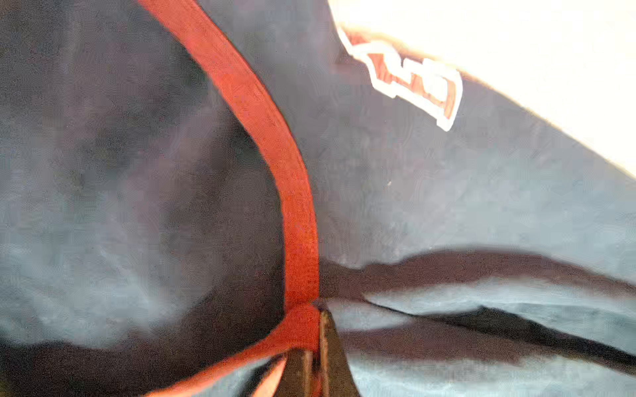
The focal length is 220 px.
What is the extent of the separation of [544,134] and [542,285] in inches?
3.34

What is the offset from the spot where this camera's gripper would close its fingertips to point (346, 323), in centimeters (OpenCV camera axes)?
(1.8, 1.6, 3.2)

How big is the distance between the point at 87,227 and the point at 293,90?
11.4cm

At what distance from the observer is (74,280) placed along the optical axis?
10.3cm

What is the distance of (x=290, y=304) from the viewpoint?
12.1cm

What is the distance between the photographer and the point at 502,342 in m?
0.141

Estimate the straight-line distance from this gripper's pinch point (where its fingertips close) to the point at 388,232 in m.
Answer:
0.062

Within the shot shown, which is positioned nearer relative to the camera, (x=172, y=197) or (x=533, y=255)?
(x=172, y=197)

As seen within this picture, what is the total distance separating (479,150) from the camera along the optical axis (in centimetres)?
13.0

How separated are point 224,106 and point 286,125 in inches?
1.21

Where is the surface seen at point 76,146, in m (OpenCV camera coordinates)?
(-0.107, -0.021, 0.099)

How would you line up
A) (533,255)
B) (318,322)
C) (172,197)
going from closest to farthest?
(318,322), (172,197), (533,255)

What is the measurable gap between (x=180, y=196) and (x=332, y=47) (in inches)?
4.05

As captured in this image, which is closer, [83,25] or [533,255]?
[83,25]

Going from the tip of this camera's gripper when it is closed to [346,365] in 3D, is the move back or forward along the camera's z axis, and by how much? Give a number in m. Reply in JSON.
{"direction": "back", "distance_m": 0.028}

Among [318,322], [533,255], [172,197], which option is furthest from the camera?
[533,255]

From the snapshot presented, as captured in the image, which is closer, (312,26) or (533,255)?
(312,26)

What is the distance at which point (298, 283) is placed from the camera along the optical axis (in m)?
0.122

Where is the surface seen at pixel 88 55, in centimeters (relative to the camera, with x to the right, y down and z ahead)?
(-10.0, -5.8, 9.8)

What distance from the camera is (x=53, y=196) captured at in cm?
9.8

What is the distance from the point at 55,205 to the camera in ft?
0.325

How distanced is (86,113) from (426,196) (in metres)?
0.170

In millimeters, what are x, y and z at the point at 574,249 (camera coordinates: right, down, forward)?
(164, 31, 141)

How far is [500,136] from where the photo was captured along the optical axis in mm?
131

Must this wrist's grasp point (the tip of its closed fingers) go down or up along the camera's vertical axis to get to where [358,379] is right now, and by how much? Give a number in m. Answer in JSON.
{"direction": "down", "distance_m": 0.046}

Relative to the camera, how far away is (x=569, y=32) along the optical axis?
0.142 meters

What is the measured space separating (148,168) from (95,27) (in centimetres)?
6.0
